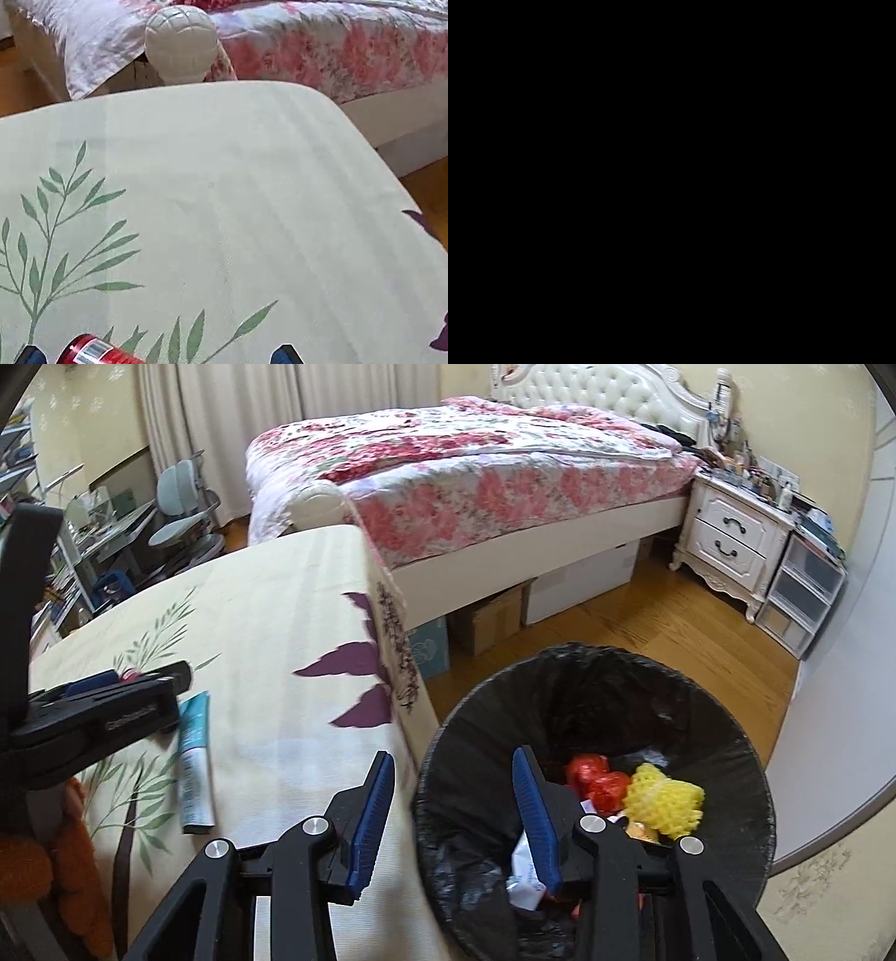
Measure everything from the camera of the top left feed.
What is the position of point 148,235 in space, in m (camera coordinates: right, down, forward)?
(-0.033, 0.023, 0.167)

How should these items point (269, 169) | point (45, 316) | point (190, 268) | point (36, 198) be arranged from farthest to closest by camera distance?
point (269, 169), point (36, 198), point (190, 268), point (45, 316)

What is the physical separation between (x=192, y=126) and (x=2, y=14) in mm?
2675

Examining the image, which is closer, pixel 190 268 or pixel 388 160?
pixel 190 268

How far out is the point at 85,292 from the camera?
0.141 metres

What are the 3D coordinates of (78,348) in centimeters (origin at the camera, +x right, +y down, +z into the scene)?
(-4.2, 4.8, 9.9)

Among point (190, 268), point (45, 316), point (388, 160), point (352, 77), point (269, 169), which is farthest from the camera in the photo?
point (388, 160)

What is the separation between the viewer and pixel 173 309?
138mm

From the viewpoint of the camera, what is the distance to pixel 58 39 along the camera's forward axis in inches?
22.55

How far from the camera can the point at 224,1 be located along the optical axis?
0.535 m

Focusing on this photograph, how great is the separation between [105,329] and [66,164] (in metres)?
0.110

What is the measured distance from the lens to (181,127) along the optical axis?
236 mm

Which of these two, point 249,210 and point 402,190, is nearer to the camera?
point 249,210

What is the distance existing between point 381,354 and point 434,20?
38.32 inches

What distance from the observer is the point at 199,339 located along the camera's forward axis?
12.9 cm

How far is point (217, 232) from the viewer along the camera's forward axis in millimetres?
171

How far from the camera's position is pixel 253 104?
26.5 cm

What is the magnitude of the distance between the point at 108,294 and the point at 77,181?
0.248ft

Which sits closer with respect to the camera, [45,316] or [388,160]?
[45,316]

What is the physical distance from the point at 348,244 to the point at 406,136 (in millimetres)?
1066

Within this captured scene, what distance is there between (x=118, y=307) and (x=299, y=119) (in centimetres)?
17.3

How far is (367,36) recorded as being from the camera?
2.216 ft

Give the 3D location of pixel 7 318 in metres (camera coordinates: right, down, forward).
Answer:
(-0.086, 0.052, 0.129)
